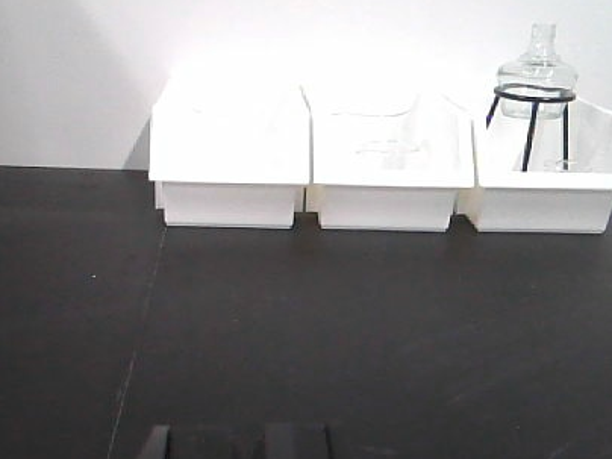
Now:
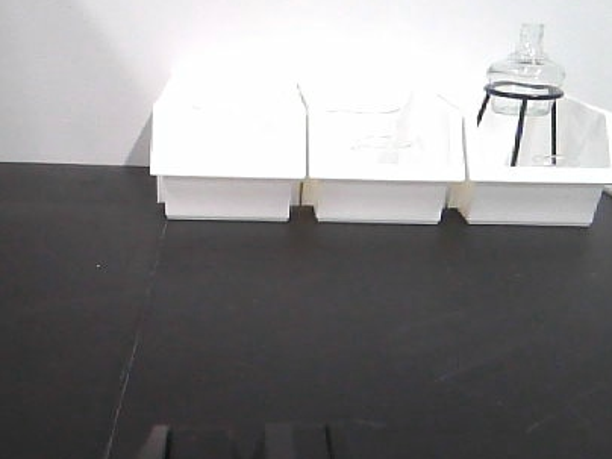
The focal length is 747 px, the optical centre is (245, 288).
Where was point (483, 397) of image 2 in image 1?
[500, 419]
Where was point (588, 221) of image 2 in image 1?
[602, 229]
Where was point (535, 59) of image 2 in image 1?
[546, 61]
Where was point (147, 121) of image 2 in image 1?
[146, 124]
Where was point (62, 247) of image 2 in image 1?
[57, 256]
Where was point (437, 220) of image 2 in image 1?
[445, 227]
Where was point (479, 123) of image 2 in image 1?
[488, 126]
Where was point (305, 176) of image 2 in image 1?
[309, 181]
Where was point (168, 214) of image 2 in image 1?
[168, 220]
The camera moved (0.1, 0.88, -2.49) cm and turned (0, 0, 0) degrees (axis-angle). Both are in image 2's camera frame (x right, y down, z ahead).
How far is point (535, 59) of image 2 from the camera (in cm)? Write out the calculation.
Same point in image 1: (546, 61)
Lens distortion: small
Corrected for the turn = (546, 61) rotated by (0, 0, 0) degrees = (546, 61)
Disparity in x = 546 - 535 = 11 px
Pixels from centre = 546 - 245 = 301 px
Depth = (focal length · move right - pixels from centre · move ahead) / disparity = (747 · 0.1 - 301 · (-2.49)) / 11 = (74.7 - (-749.49)) / 11 = 824.19 / 11 = 74.9 cm
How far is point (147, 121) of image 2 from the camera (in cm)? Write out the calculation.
Same point in image 1: (146, 124)
Lens distortion: small
Corrected for the turn = (146, 124) rotated by (0, 0, 0) degrees = (146, 124)
Disparity in y = 124 - 121 = 3 px, too small to triangulate
Estimated depth ≈ 91.6 cm
